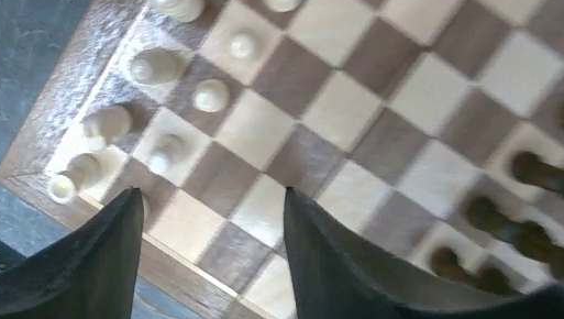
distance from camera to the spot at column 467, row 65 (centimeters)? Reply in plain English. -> Seen from the camera, the spot at column 467, row 65 lies at a depth of 23.1 cm.
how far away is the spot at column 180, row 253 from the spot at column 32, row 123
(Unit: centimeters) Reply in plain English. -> The estimated distance from the spot at column 180, row 253 to the spot at column 32, row 123 is 10.1 cm.
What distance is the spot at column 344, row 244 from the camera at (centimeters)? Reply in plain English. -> The z-distance from the camera to the spot at column 344, row 244 is 10.0 cm.
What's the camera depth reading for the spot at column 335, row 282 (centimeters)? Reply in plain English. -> Relative to the camera, the spot at column 335, row 282 sits at a depth of 8.5 cm.
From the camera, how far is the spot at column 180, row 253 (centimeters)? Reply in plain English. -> The spot at column 180, row 253 is at a depth of 24.4 cm.
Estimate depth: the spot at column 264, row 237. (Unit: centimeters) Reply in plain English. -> The camera is separated from the spot at column 264, row 237 by 24.5 cm.
